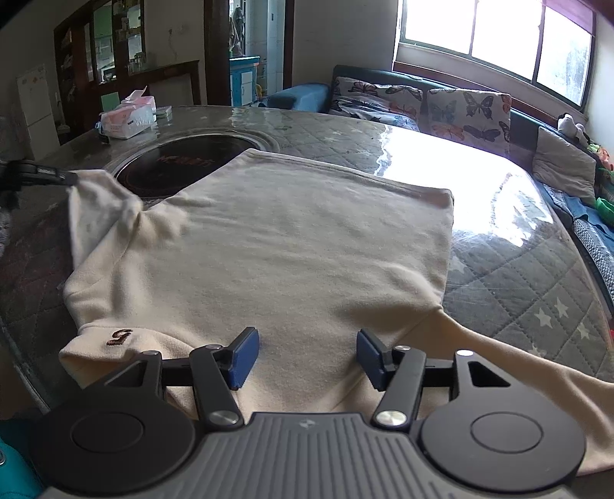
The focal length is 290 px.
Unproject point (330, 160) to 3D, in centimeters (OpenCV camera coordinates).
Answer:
(3.3, -15.0, 38.0)

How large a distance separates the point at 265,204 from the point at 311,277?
11.1 cm

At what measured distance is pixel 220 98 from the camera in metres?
2.255

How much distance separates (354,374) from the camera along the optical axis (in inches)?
5.68

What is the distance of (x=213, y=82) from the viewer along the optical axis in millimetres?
2115

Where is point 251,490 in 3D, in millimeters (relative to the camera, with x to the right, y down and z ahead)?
(-10, 40, 39)

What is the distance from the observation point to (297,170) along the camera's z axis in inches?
13.30

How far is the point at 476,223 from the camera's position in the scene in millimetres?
285

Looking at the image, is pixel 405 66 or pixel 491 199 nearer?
pixel 491 199

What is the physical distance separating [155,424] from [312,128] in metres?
0.541

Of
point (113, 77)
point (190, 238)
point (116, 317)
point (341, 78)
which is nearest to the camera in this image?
point (116, 317)

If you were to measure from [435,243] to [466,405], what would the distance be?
0.670ft

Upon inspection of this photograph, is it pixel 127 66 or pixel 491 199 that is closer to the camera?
pixel 491 199

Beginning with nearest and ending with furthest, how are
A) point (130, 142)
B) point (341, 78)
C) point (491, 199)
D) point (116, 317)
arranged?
point (116, 317) < point (491, 199) < point (130, 142) < point (341, 78)

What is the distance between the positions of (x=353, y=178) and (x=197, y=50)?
258.8cm

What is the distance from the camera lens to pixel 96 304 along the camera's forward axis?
16.6 cm

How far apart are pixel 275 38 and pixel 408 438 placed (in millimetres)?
4626

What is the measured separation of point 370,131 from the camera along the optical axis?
50.5cm

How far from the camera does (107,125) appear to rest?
479mm

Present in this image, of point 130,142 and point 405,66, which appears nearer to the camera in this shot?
point 130,142

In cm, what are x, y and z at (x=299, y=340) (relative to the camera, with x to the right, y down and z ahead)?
(-0.5, 4.3, 16.4)

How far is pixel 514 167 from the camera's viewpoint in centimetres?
46.1

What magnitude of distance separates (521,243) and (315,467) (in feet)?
1.111
